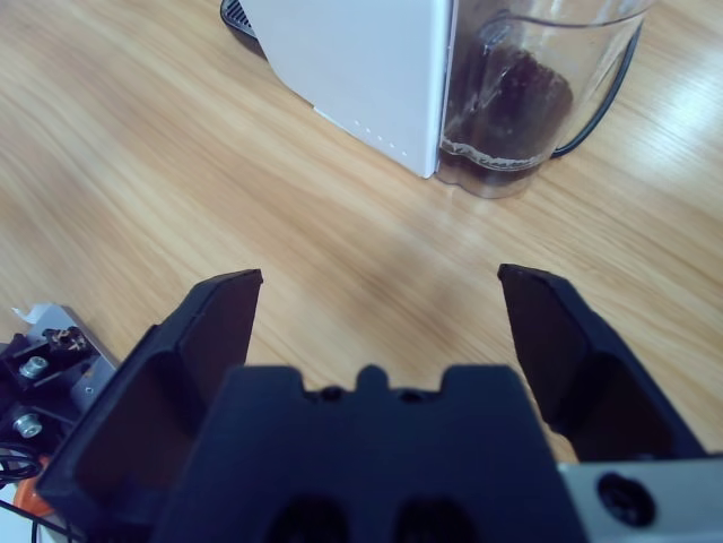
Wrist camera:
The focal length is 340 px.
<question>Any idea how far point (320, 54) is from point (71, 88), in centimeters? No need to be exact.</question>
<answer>31 centimeters</answer>
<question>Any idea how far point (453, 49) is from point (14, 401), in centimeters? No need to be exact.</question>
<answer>35 centimeters</answer>
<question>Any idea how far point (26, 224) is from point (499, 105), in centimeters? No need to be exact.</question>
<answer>42 centimeters</answer>
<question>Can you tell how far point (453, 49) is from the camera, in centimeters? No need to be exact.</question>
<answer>16 centimeters</answer>
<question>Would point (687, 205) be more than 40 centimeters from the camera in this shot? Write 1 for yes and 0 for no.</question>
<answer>0</answer>
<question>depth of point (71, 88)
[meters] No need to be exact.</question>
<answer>0.34 meters</answer>
